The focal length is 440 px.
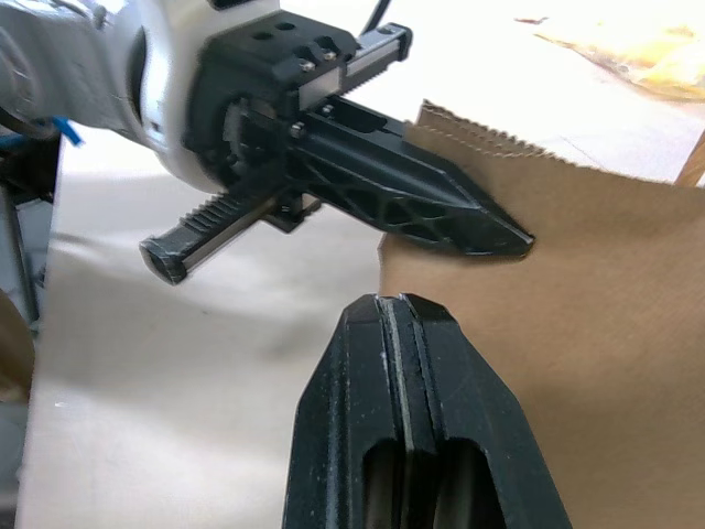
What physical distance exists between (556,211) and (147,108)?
0.411 feet

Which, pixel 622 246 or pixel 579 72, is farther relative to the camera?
pixel 579 72

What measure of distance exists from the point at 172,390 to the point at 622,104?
0.424m

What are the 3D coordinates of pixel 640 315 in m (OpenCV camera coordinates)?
(0.068, 0.012, 0.099)

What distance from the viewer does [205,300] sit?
224 millimetres

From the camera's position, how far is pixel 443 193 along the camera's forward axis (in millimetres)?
121

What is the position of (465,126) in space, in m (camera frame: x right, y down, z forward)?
(0.035, -0.040, 0.125)

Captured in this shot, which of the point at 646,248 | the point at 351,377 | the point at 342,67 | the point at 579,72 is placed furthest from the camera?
the point at 579,72

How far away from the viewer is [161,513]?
159 mm

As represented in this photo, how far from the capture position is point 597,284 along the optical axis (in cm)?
10.8

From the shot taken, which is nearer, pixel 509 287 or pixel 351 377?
pixel 351 377

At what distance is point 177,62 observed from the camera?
126 millimetres

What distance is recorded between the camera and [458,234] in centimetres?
12.4

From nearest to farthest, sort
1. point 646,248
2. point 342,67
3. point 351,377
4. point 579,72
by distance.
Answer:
1. point 351,377
2. point 646,248
3. point 342,67
4. point 579,72

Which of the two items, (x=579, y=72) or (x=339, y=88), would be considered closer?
(x=339, y=88)

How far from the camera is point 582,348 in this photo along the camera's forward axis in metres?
0.101

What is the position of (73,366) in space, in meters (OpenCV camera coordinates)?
(-0.128, 0.048, 0.203)

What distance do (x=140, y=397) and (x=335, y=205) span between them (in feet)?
0.418

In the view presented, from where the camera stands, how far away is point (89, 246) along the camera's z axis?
25.8 cm

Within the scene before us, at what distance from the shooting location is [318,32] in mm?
137

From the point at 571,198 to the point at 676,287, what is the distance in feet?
0.101

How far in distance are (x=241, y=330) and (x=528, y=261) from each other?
13.9cm

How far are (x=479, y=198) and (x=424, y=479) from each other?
0.081 m
